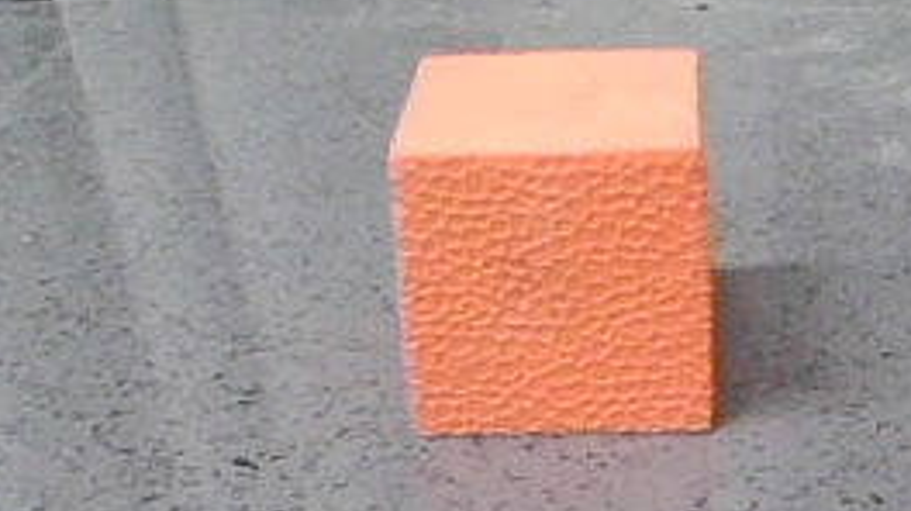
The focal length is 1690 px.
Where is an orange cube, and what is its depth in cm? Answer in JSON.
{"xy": [546, 170], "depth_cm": 30.8}
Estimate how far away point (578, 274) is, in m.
0.32
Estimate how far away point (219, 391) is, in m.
0.36
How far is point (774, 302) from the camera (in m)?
0.39
